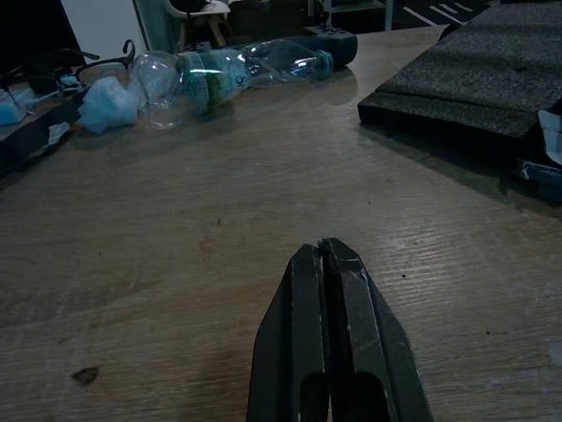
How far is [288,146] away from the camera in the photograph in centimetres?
30.3

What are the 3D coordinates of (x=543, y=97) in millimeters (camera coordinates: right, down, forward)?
(169, -73, 246)

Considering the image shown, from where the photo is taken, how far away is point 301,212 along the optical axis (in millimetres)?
236

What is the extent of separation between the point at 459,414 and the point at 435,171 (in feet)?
0.523

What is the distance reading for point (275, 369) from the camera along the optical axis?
0.222 feet

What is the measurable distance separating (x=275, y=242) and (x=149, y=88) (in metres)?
0.216

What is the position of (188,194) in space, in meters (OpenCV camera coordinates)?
(-0.061, -0.011, 0.264)

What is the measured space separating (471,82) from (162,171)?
239 millimetres

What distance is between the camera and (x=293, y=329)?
7.2 centimetres

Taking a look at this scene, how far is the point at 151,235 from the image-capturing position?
0.763 feet

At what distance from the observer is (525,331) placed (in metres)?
0.157

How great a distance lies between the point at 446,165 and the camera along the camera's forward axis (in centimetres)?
26.0

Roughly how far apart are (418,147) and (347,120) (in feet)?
0.232

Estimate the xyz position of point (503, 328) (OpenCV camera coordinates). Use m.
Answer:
(0.091, 0.048, 0.158)

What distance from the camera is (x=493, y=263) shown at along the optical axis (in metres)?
0.187

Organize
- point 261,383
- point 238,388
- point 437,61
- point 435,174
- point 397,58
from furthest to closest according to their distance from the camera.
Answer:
point 397,58
point 437,61
point 435,174
point 238,388
point 261,383

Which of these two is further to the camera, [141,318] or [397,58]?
[397,58]

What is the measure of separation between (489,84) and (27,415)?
32.5 cm

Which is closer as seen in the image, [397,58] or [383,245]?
[383,245]

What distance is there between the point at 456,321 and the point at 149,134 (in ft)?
0.938

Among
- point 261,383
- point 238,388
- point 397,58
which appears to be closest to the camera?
point 261,383

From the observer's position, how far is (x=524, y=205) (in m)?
0.219

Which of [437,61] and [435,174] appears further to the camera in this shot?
[437,61]
